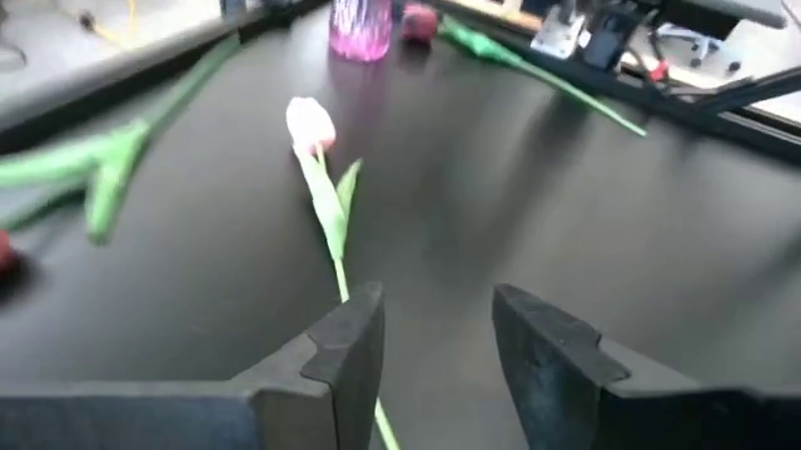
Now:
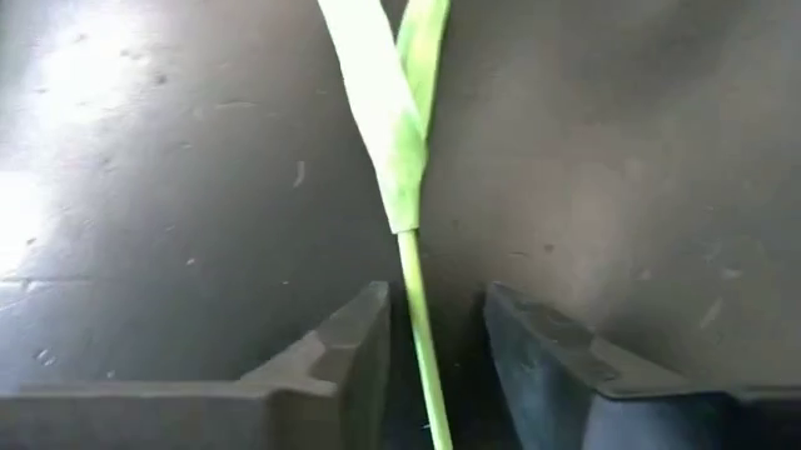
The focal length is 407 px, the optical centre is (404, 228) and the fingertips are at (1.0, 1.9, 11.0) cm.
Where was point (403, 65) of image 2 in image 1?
[339, 196]
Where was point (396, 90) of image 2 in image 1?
[334, 202]
